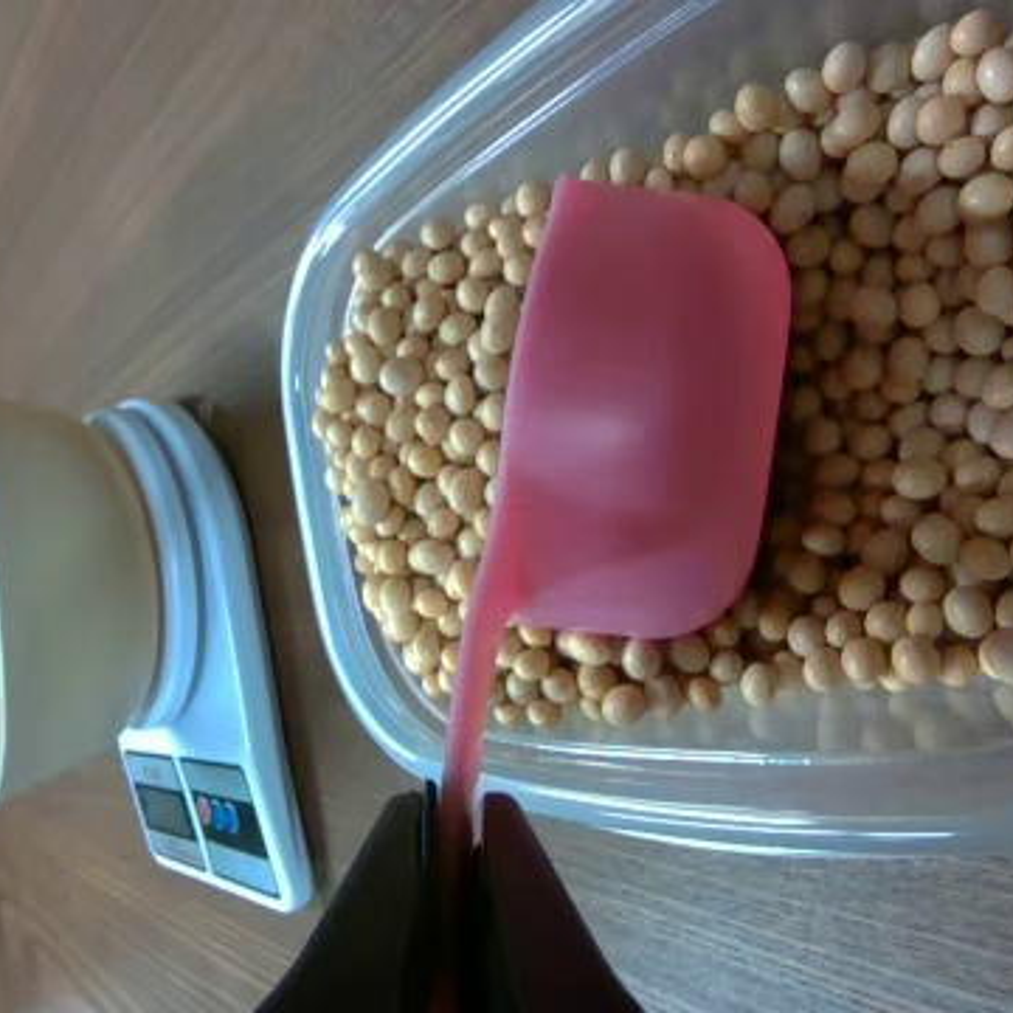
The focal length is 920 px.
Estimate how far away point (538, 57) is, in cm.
13.1
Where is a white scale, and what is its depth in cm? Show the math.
Pixel: (204, 761)
Edges: (139, 405), (230, 894)
Size in pixels = sqrt((230 - 139)^2 + (894 - 405)^2) = 497 px
Actual size: about 21.3 cm
Depth = focal length * actual size / size in pixels = 920 * 21.3 / 497 = 39.4 cm
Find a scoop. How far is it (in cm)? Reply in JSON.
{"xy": [654, 319], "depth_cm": 11.5}
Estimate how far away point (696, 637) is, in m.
0.144
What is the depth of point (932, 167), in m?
0.126
